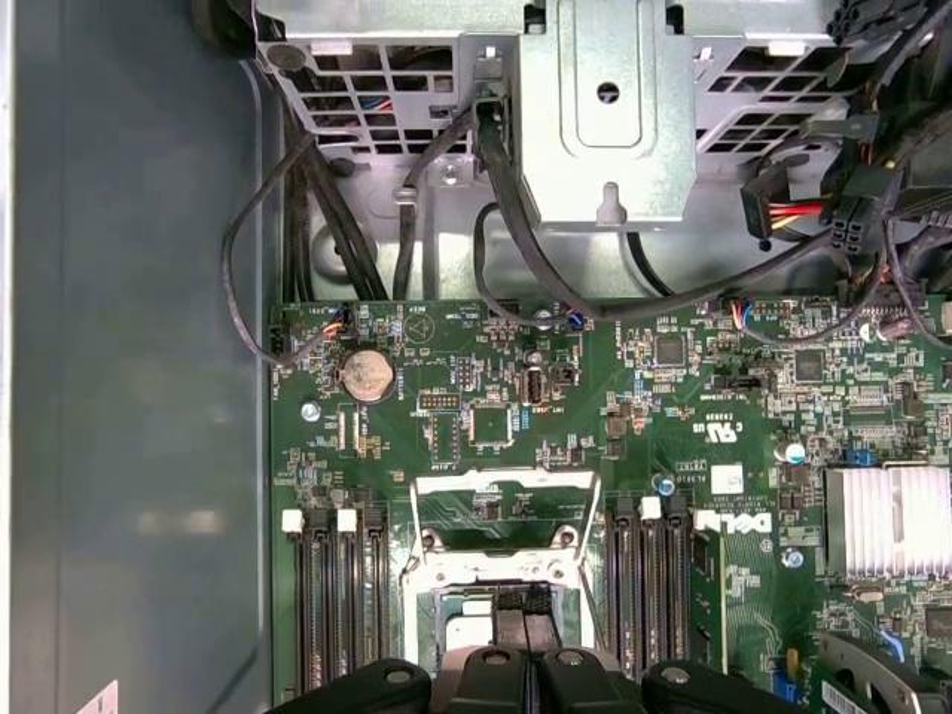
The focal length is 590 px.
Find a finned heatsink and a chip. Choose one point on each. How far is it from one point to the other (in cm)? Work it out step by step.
Finned heatsink: at (887, 513), depth ≈ 22.9 cm
Chip: at (670, 345), depth ≈ 24.1 cm
Difference in the image plane ≈ 10.6 cm
Depth difference = 24.1 − 22.9 = 1.2 cm
Distance = √(difference in the image plane² + depth difference²) = √(10.6² + 1.2²) = 10.7 cm
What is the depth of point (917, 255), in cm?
22.9
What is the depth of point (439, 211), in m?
0.255
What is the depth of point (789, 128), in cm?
22.7
